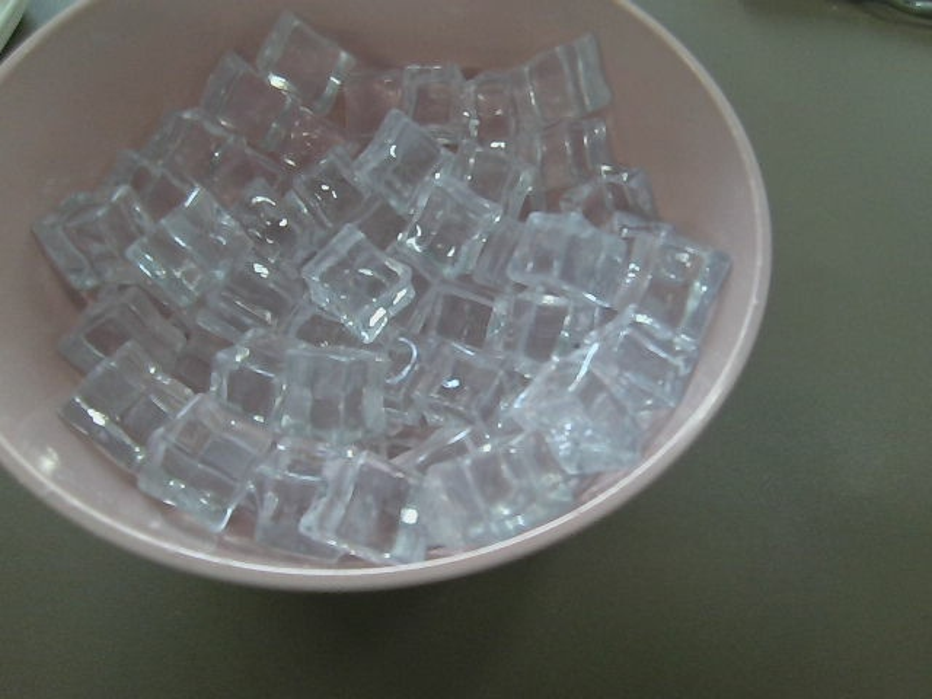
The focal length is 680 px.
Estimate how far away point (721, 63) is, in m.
0.340
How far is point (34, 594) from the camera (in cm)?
20.7
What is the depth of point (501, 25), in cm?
22.3
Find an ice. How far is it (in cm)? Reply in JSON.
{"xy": [127, 396], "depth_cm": 17.8}
